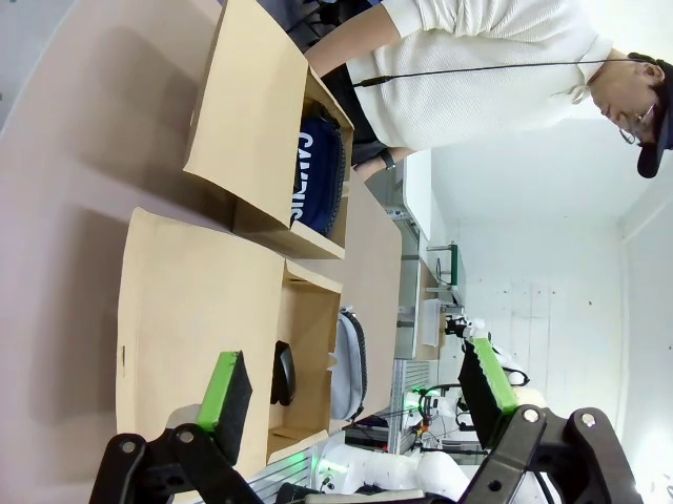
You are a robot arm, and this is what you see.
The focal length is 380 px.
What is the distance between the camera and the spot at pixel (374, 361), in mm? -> About 1035 millimeters
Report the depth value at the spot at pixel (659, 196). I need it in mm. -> About 2276 millimeters
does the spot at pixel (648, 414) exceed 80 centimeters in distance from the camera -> Yes
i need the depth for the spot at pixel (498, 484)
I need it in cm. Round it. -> About 7 centimeters
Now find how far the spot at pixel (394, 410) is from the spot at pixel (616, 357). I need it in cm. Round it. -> About 224 centimeters
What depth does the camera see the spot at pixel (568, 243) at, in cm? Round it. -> About 314 centimeters
